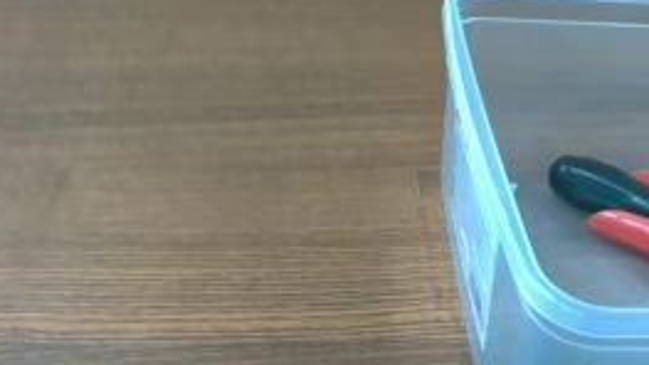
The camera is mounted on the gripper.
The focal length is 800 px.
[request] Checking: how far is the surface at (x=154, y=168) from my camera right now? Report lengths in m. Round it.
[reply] It's about 0.38 m away.
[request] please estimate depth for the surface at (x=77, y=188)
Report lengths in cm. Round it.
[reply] The camera is 37 cm from the surface at (x=77, y=188).
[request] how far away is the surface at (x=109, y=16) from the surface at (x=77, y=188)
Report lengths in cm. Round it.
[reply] About 16 cm apart.
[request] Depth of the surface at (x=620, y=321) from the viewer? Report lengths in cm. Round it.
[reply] It's about 20 cm away.
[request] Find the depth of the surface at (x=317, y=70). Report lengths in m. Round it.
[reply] It's about 0.45 m away.
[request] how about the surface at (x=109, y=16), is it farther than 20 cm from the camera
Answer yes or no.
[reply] Yes.
